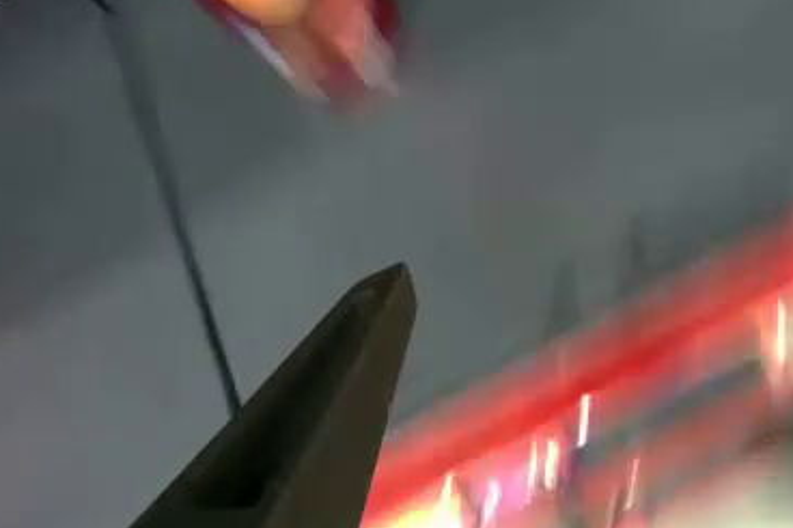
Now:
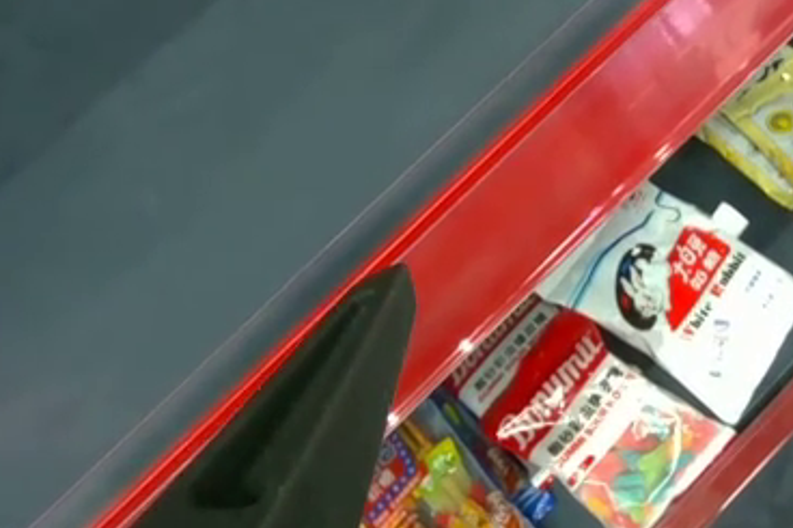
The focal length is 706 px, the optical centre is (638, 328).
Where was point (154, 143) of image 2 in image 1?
[727, 20]
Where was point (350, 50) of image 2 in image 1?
out of view
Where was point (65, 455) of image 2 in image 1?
[676, 256]
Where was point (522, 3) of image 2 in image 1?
out of view
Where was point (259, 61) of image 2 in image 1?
out of view
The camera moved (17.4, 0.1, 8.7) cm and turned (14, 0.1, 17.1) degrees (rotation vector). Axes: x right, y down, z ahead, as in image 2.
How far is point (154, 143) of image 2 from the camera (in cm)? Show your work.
Same point in image 1: (727, 20)
Lens distortion: small
With the camera's turn undone = (727, 20) rotated by (-14, -0.1, -17.1) degrees = (656, 196)
Disparity in x = 656 - 154 = 502 px
Pixels from centre = 656 - 638 = 18 px
Depth = (focal length * move right - pixels from centre * move ahead) / disparity = (706 * 17.4 - 18 * 8.7) / 502 = (12284.4 - 156.6) / 502 = 12127.8 / 502 = 24.2 cm
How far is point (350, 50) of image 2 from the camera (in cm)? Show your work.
Same point in image 1: out of view, so can't triangulate
Depth by eye ≈ 22.5 cm
